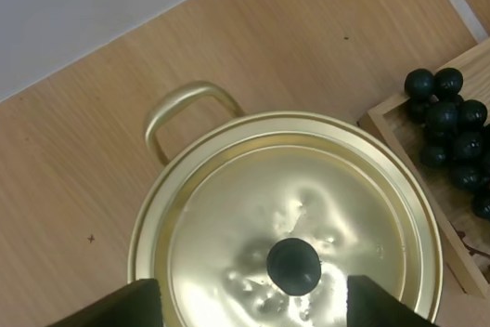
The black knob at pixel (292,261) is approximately 0.028 m in width.
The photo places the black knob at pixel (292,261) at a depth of 0.174 m.
